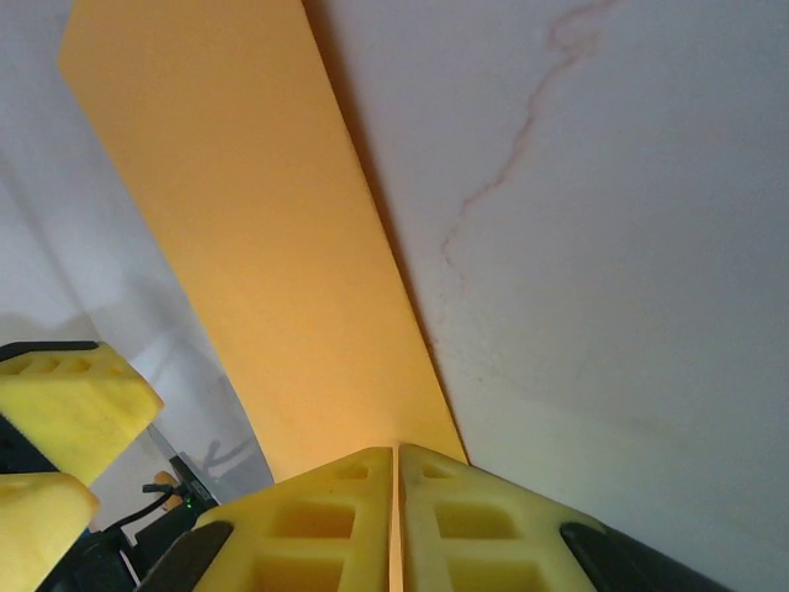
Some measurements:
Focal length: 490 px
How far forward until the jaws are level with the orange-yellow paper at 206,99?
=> 0.8 in
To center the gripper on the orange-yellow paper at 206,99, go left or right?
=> left
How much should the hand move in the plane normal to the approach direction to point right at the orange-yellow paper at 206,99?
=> 1.3 in to the left; 2.6 in up
